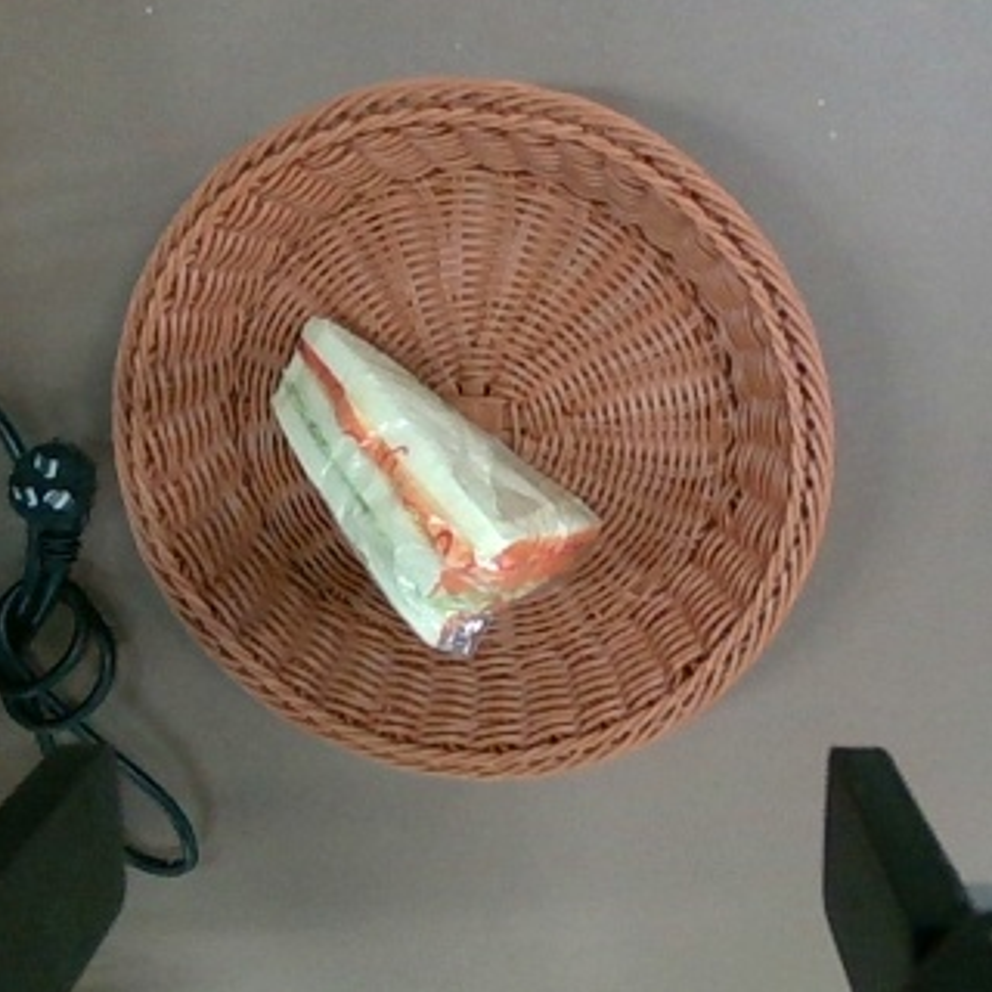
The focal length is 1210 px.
Input: Using the basket near [671, 286] as the anchor, say whether the sandwich is right or left of it in the image.
Output: left
Input: Image-space vertical direction of the sandwich relative to the basket near [671, 286]: up or down?
Output: down
